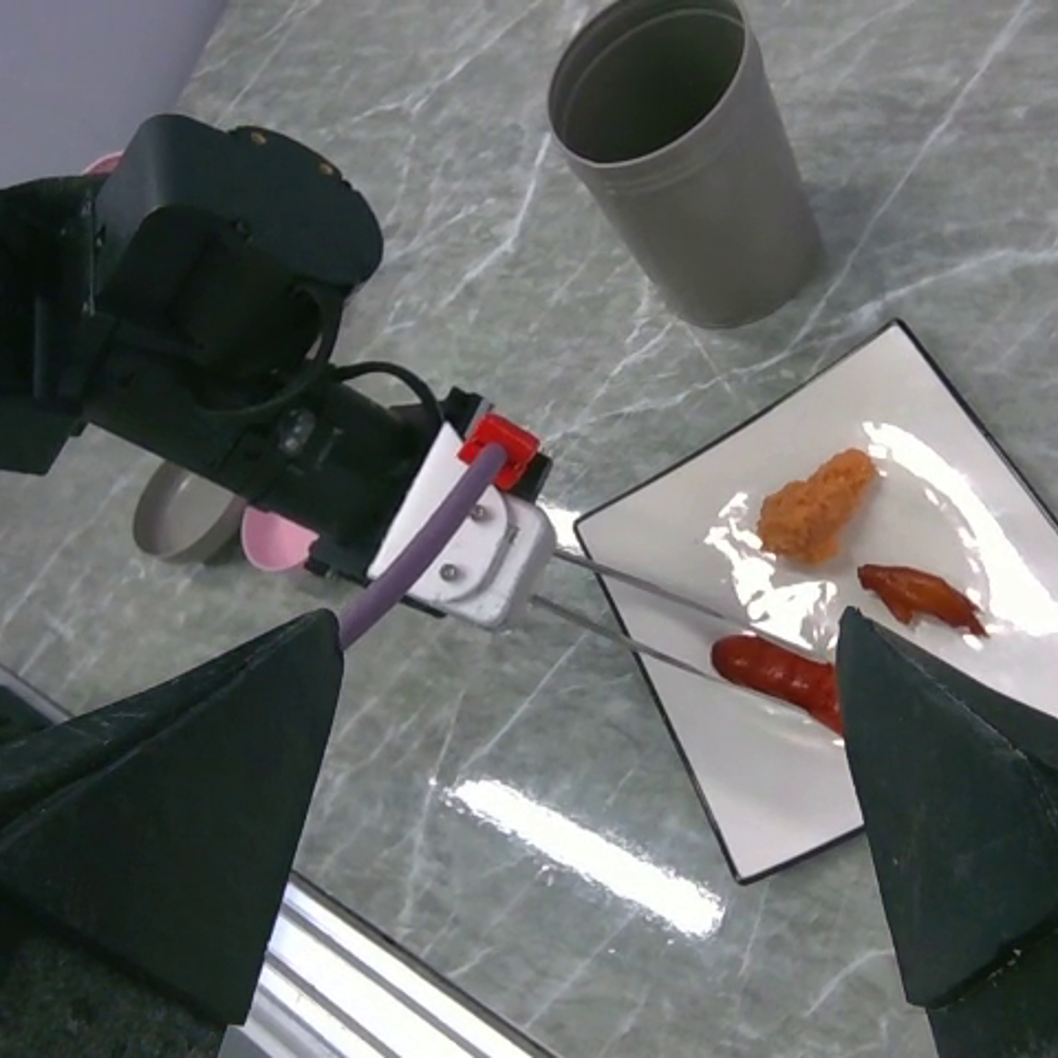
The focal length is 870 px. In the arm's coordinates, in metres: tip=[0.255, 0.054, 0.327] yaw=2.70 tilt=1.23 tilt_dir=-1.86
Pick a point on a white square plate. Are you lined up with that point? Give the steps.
White square plate: pixel (953, 512)
Going straight down, the gripper lands at: (871, 753)
Offset right in the picture ≈ 0.053 m
Offset up in the picture ≈ 0.113 m
Picture right, in the arm's axes = (cos(yaw), sin(yaw)) = (cos(2.70), sin(2.70)) = (-0.904, 0.427)
Picture up, in the arm's axes = (-sin(yaw), cos(yaw)) = (-0.427, -0.904)
Move = offset right * picture right + offset up * picture up = 0.053 * (-0.904, 0.427) + 0.113 * (-0.427, -0.904) = (-0.096, -0.080) m
Goal = tip + move = (0.255, 0.054) + (-0.096, -0.080) = (0.159, -0.026) m
Length of the move = sqrt((-0.096)^2 + (-0.080)^2) = 0.125 m
Lined up (within 0.02 m)? 0.125 >= 0.02, so no
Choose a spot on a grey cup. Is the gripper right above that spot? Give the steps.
Grey cup: pixel (664, 111)
Going straight down, the gripper lands at: (871, 753)
Offset right in the picture ≈ -0.065 m
Offset up in the picture ≈ 0.337 m
Picture right, in the arm's axes = (cos(yaw), sin(yaw)) = (cos(2.70), sin(2.70)) = (-0.904, 0.427)
Picture up, in the arm's axes = (-sin(yaw), cos(yaw)) = (-0.427, -0.904)
Move = offset right * picture right + offset up * picture up = -0.065 * (-0.904, 0.427) + 0.337 * (-0.427, -0.904) = (-0.085, -0.332) m
Goal = tip + move = (0.255, 0.054) + (-0.085, -0.332) = (0.170, -0.278) m
Length of the move = sqrt((-0.085)^2 + (-0.332)^2) = 0.343 m
Lined up (within 0.02 m)? 0.343 >= 0.02, so no
